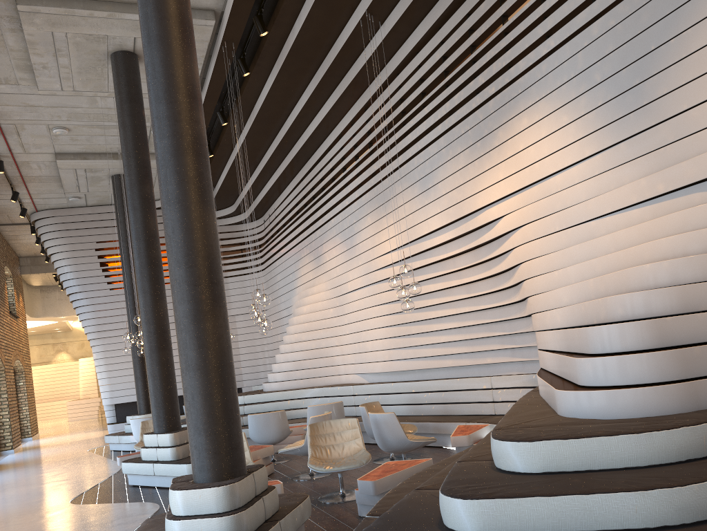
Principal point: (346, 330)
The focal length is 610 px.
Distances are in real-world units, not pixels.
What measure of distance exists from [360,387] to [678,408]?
23.4 feet

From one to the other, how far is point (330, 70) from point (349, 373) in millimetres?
5074

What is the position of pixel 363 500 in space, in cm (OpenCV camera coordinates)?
(15, 149, 536)

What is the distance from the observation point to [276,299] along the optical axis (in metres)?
15.3

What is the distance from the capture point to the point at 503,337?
7874 mm

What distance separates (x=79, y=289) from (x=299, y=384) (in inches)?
308

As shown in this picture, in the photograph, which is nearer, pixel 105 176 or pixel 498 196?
pixel 498 196

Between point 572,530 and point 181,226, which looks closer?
point 572,530

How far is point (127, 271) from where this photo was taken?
13.3 metres

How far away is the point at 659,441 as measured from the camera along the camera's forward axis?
2916mm

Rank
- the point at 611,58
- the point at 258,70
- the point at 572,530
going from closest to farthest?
the point at 572,530 < the point at 611,58 < the point at 258,70

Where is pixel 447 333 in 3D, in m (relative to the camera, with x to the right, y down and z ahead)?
(1.42, 0.03, 8.59)

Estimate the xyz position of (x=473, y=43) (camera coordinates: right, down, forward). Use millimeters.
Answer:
(1410, -3192, 6766)

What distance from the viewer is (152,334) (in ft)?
27.2

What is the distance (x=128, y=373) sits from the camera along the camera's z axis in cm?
1635

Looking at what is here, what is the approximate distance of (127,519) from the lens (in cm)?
650

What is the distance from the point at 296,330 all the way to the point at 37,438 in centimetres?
1210

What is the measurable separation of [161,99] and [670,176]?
370 centimetres

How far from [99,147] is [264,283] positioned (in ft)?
17.8

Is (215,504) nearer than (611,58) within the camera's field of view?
Yes

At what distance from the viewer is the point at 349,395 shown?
1051 centimetres

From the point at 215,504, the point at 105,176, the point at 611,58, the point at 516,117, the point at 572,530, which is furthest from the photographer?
the point at 105,176

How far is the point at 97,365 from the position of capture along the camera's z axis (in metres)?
16.4
